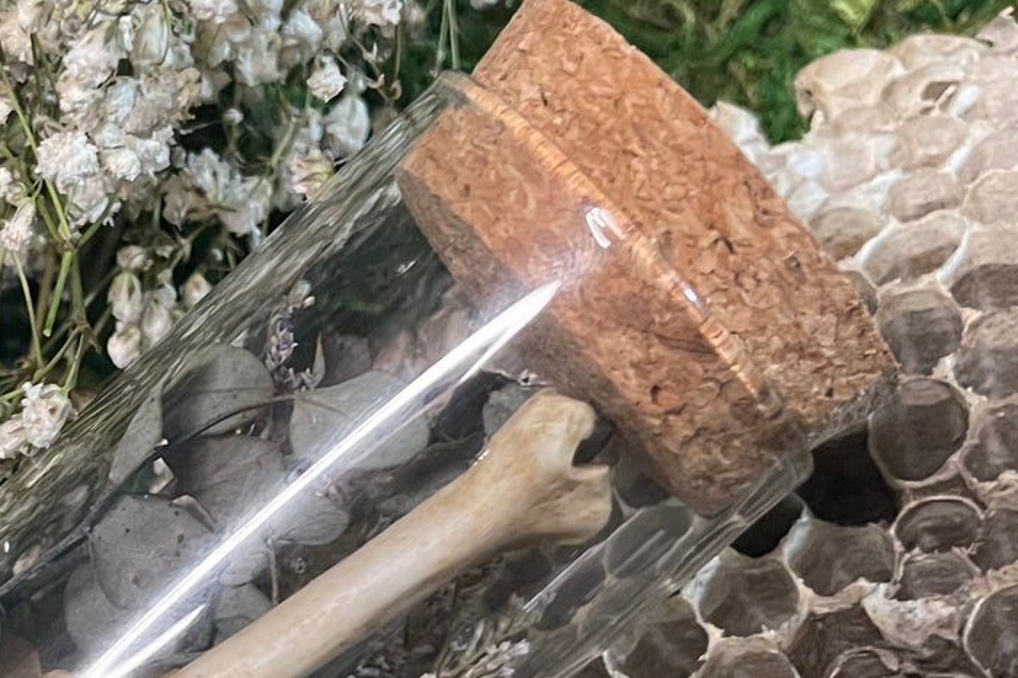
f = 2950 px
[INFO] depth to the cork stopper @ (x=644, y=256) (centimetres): 16.1
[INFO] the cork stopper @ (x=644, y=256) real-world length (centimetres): 2.8
